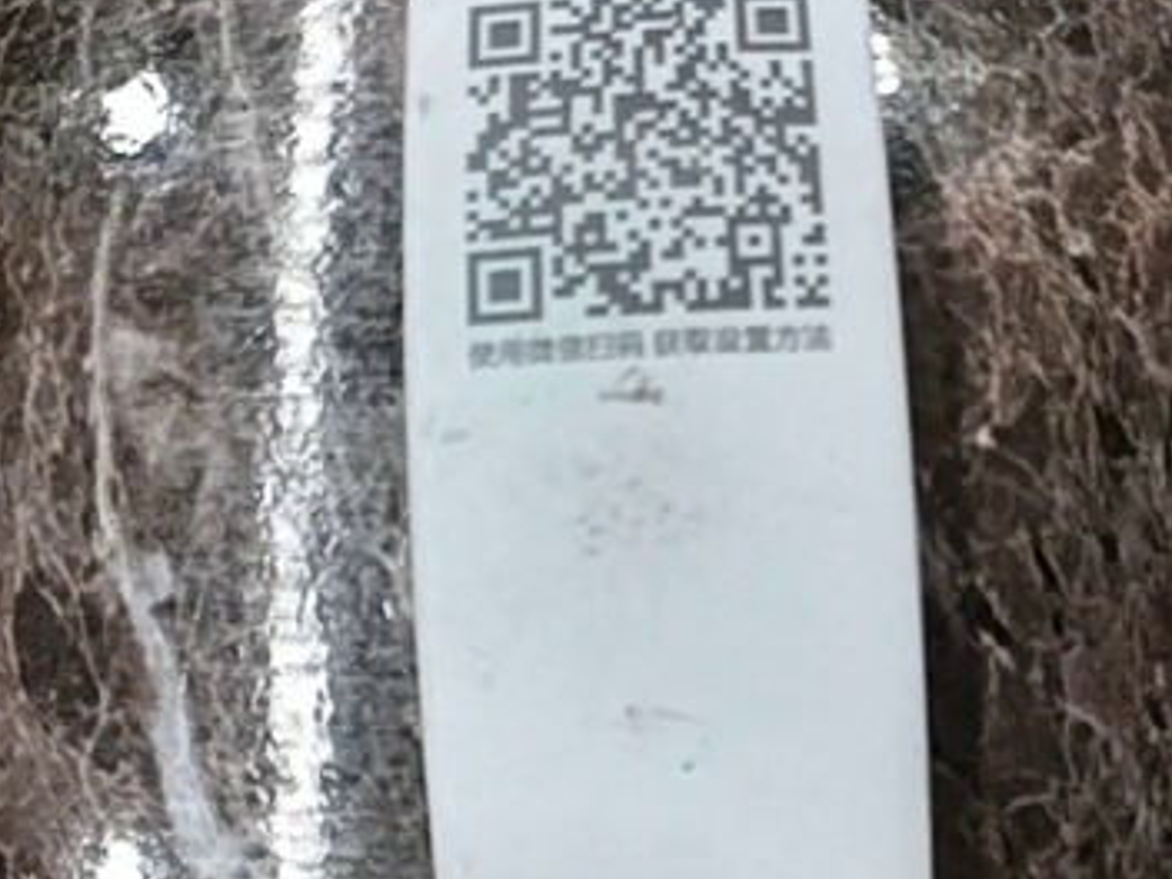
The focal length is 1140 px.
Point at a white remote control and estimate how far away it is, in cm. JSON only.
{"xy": [657, 347], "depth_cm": 7.7}
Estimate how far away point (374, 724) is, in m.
0.097
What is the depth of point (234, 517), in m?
0.097
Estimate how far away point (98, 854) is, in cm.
9.6
